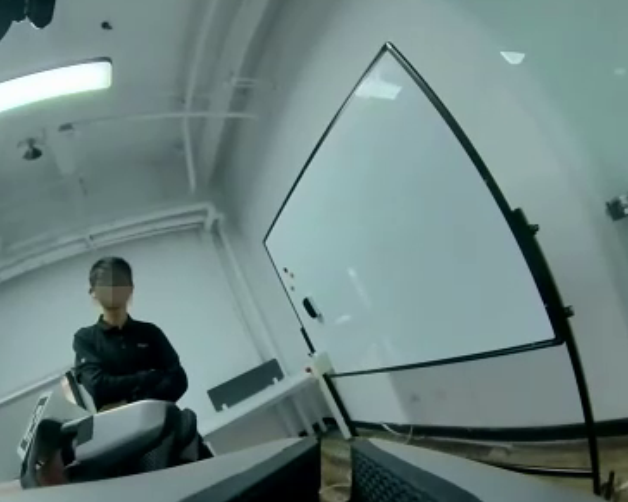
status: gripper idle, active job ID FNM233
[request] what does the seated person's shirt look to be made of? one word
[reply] Fabric
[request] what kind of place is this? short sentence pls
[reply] It's an indoor room with pale walls, like an office or lab.
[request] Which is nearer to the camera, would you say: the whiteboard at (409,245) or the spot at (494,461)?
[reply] The whiteboard at (409,245)
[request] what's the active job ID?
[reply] FNM233
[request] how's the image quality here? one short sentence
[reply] The image is a bit soft, with strong wide-angle distortion and a greenish tint.
